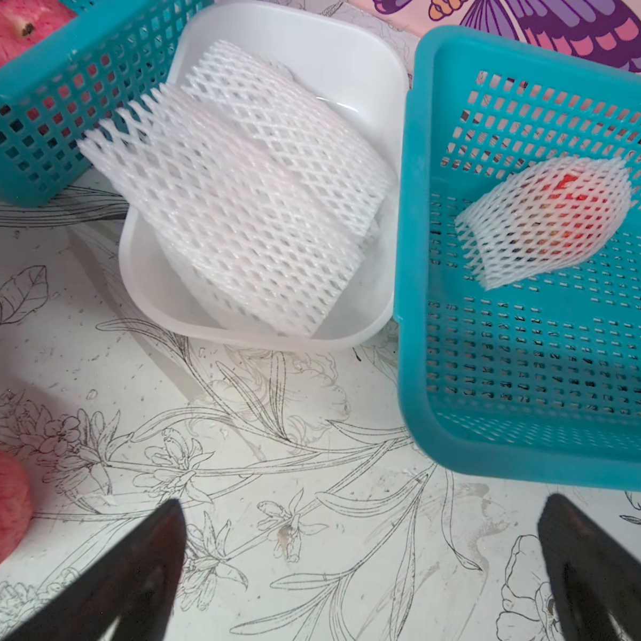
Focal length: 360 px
**Question:** How far forward, along the gripper's axis, is the white plastic tray at (361, 62) from the tips of the jaws? (Unit: cm)
**Answer:** 28.7 centimeters.

**Question:** The gripper needs to line up with the white plastic tray at (361, 62); what side-to-side move does that take? (Unit: cm)
**Answer:** Left by 0.4 centimeters.

**Question:** Tell me whether the hand should shift up or down, as the wrist camera sees it, to point at the white plastic tray at (361, 62).
**Answer:** Up.

